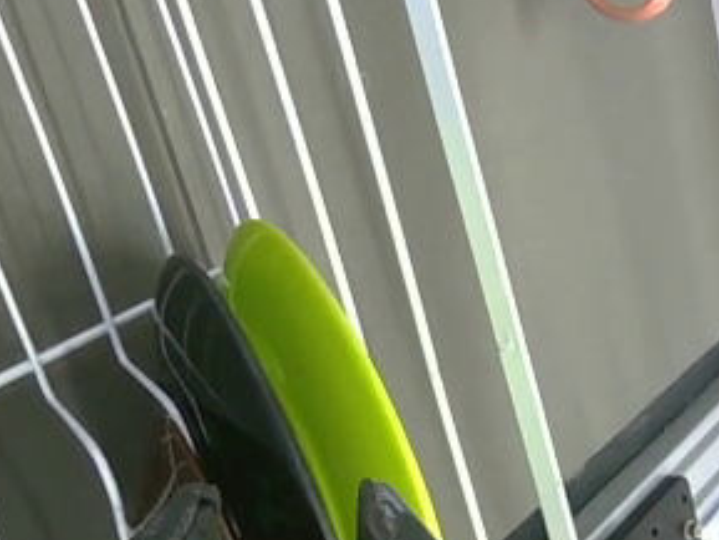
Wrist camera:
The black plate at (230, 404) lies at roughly 9.4 in from the camera.
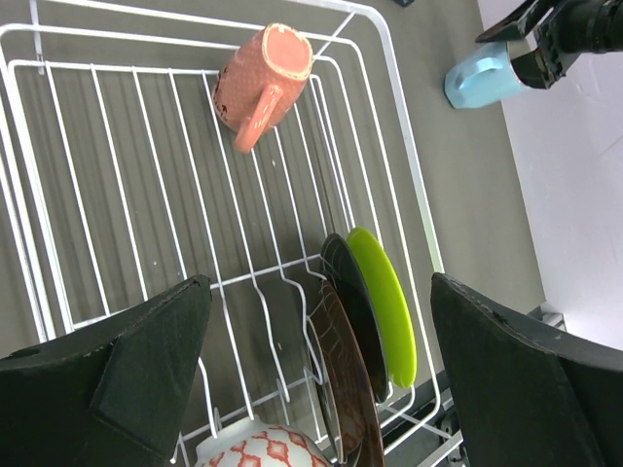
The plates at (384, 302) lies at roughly 11.6 in from the camera.
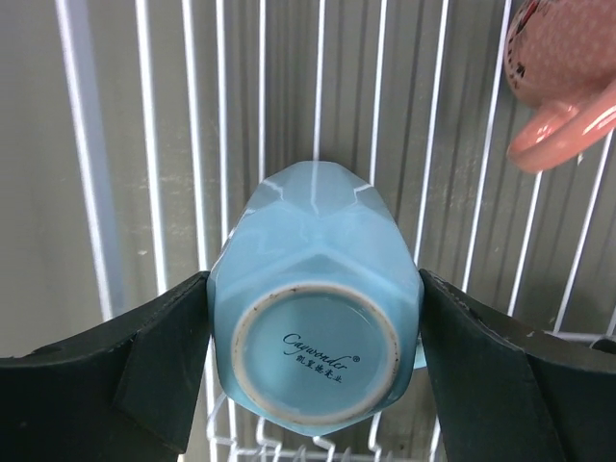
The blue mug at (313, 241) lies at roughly 4.3 in from the camera.
